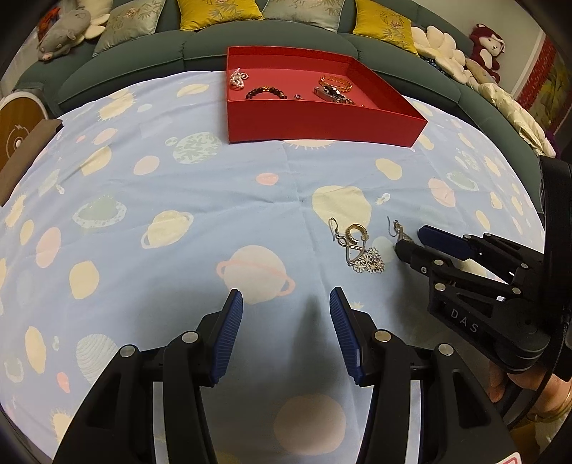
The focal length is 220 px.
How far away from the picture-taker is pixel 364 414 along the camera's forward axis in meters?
0.11

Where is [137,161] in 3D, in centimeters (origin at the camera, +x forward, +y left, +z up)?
(18.4, 15.8, 8.3)

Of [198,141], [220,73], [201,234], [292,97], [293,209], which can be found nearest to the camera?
[201,234]

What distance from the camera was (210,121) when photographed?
0.22 m

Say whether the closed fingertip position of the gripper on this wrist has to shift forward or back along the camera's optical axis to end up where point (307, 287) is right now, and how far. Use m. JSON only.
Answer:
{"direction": "forward", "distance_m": 0.019}

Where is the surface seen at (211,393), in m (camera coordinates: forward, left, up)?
(0.108, 0.047, -0.096)

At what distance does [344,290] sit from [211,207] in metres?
0.12

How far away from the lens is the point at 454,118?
384 mm

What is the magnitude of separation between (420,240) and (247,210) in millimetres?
159

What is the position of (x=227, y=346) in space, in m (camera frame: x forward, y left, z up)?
(0.086, 0.026, -0.046)

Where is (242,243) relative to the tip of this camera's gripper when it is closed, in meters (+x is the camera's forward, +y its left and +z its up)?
(0.028, 0.032, 0.032)

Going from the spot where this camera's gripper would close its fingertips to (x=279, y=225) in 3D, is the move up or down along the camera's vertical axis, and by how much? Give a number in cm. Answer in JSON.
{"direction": "up", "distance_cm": 4.6}

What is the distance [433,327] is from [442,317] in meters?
0.07

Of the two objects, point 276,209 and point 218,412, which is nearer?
point 218,412

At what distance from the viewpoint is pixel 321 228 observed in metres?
0.17

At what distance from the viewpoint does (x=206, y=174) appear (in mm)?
184

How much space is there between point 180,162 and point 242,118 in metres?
0.07

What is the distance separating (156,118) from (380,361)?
324 millimetres

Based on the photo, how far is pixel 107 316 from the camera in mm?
115

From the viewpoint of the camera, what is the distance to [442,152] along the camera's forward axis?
27.1cm

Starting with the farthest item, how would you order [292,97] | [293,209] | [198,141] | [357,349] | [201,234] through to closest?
[292,97], [198,141], [293,209], [201,234], [357,349]

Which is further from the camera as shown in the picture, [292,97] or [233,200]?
[292,97]

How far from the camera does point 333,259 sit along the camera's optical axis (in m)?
0.16

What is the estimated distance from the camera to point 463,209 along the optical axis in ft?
0.71

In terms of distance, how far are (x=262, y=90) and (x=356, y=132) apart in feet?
0.50

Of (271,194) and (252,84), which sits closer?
(271,194)

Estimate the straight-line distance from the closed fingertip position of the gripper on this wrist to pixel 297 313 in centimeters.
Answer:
1.8
